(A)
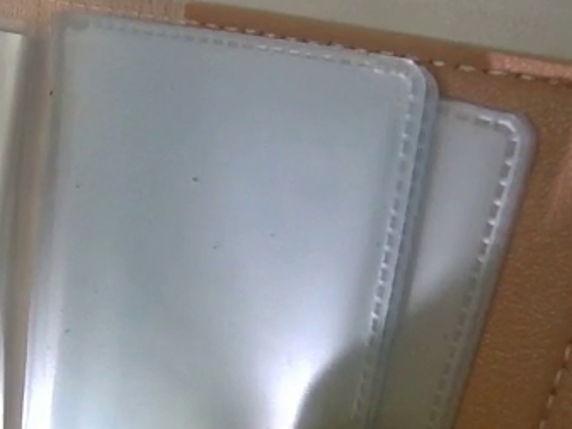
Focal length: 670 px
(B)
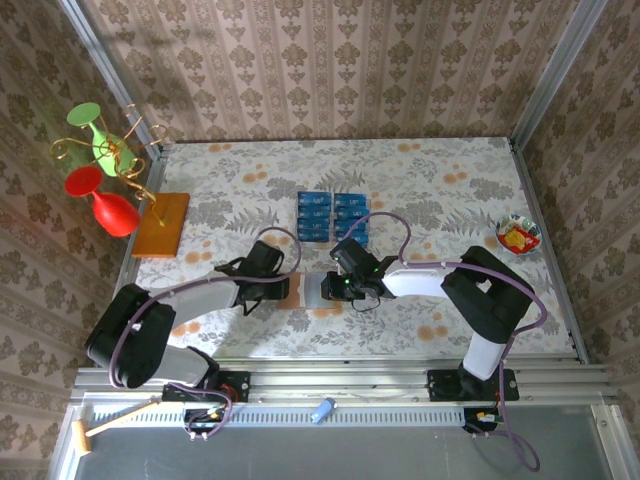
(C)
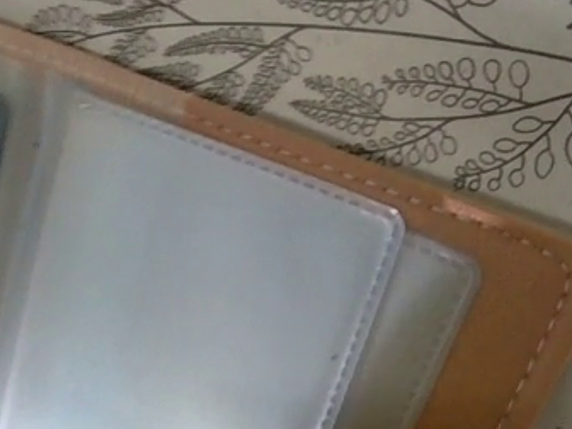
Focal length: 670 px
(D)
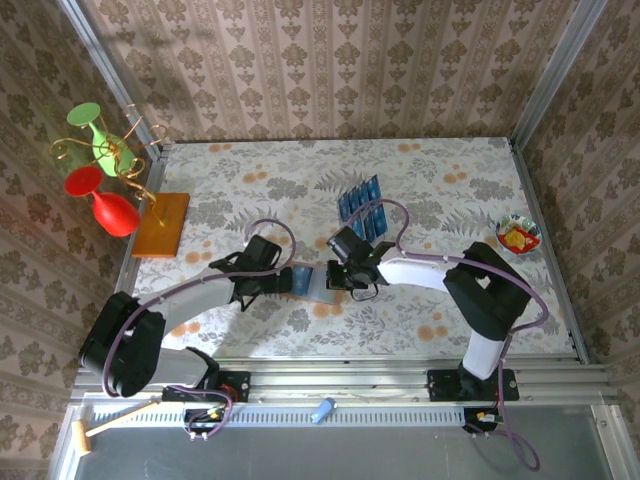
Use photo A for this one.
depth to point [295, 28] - 8.6 cm
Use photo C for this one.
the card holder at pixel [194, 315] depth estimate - 10.6 cm
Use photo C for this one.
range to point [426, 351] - 9.4 cm
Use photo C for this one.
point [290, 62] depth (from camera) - 9.5 cm
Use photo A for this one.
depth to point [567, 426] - 7.7 cm
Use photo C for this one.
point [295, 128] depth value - 9.6 cm
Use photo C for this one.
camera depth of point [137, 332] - 11.0 cm
